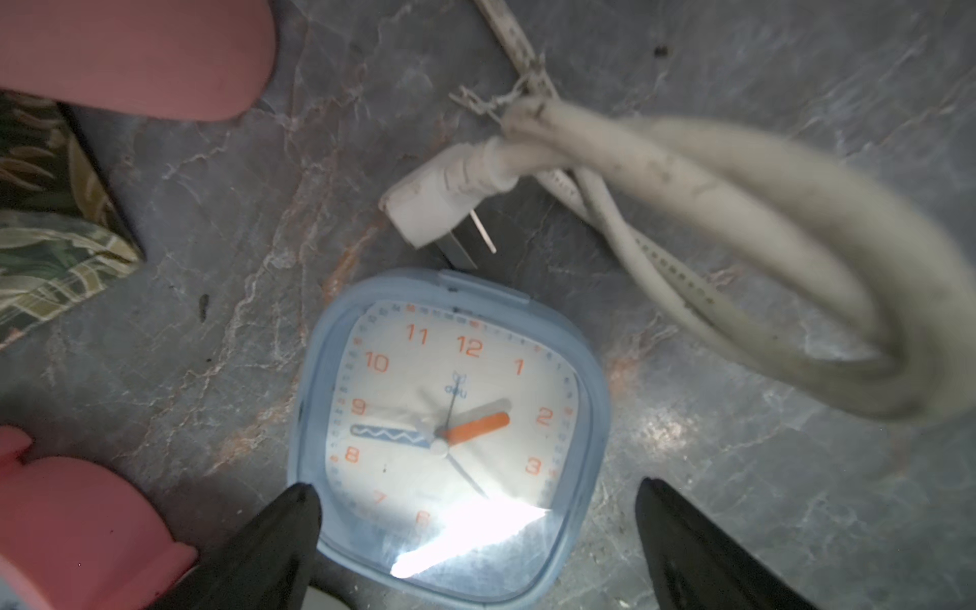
Suppose the gripper picks items starting from the bottom of the frame and working up. Which of the white plug or the light blue square alarm clock does it pick first?
The light blue square alarm clock.
For a loop over y counting up from 0 in top-left-origin pixel coordinates, which is reached first, the light blue square alarm clock or the white plug?
The white plug.
